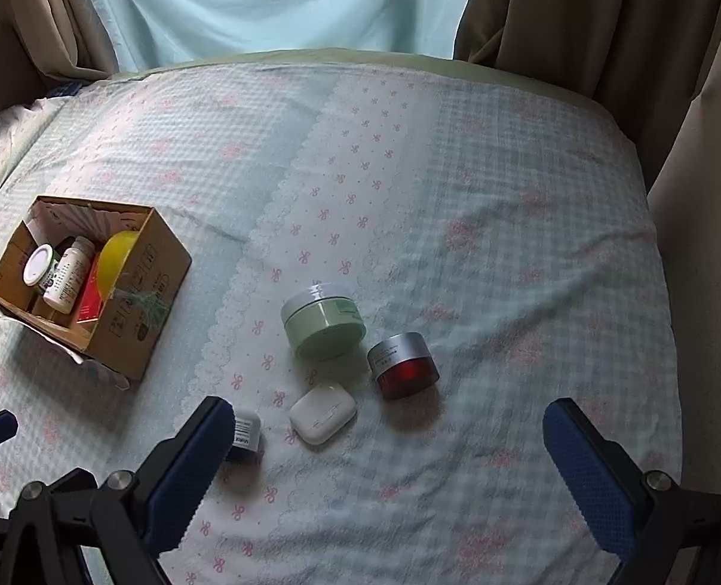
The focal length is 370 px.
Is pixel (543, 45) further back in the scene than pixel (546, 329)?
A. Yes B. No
A

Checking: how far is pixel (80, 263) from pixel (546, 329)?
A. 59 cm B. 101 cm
A

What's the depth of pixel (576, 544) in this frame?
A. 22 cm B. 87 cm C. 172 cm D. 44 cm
A

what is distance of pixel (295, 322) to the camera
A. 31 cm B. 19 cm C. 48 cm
A

